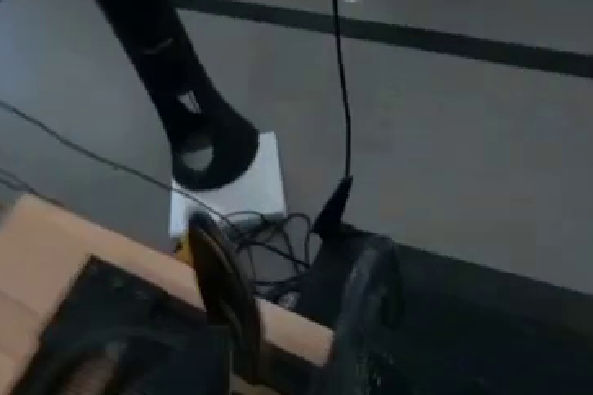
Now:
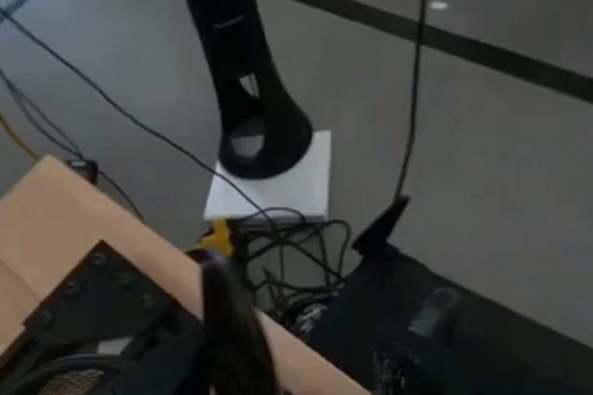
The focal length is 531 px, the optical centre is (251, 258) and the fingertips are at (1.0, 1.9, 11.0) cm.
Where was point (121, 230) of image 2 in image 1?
[107, 245]
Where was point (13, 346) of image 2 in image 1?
[31, 359]
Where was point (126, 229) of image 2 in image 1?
[112, 244]
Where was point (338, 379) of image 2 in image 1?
[308, 326]
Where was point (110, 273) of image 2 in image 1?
[103, 280]
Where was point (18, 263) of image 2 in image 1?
[18, 291]
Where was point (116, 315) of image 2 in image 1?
[117, 312]
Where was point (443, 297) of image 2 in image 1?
[378, 241]
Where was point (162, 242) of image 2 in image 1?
[144, 248]
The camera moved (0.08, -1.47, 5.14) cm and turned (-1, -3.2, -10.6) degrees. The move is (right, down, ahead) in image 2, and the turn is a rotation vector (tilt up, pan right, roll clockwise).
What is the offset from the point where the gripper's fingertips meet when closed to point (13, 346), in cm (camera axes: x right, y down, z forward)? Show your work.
Same point in image 1: (31, 359)
Lens distortion: small
With the camera's turn undone = (31, 359) rotated by (1, 3.2, 10.6) degrees = (52, 309)
Parallax in x = 52 - 13 = 39 px
Pixels from centre = 52 - 251 = -199 px
Depth = (focal length * move right - pixels from centre * move ahead) / parallax = (531 * 0.08 - (-199) * 5.14) / 39 = (42.48 - (-1022.86)) / 39 = 1065.34 / 39 = 27.3 cm
Right of the camera = (x - centre x) * depth / focal length = (13 - 251) * 27.3 / 531 = -12.2 cm
Down from the camera = (y - centre y) * depth / focal length = (346 - 258) * 27.3 / 531 = 4.5 cm
Offset = (right, down, depth) - fingertips = (-12.2, 4.5, 27.3) - (1.0, 1.9, 11.0) = (-13.2, 2.6, 16.3) cm
If I closed now, would that point be between the fingertips? no
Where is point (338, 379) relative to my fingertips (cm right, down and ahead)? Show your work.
Same point in image 1: (308, 326)
Lens distortion: small
With the camera's turn undone = (308, 326) rotated by (1, 3.2, 10.6) degrees = (325, 329)
Parallax in y = 329 - 379 = -50 px
Pixels from centre = 329 - 258 = 71 px
Depth = (focal length * move down - pixels from centre * move ahead) / parallax = (531 * (-1.47) - 71 * 5.14) / (-50) = (-780.57 - 364.94) / (-50) = -1145.51 / (-50) = 22.9 cm
Right of the camera = (x - centre x) * depth / focal length = (338 - 251) * 22.9 / 531 = 3.8 cm
Down from the camera = (y - centre y) * depth / focal length = (379 - 258) * 22.9 / 531 = 5.2 cm
Offset = (right, down, depth) - fingertips = (3.8, 5.2, 22.9) - (1.0, 1.9, 11.0) = (2.8, 3.3, 11.9) cm
If I closed now, would that point be between the fingertips? no
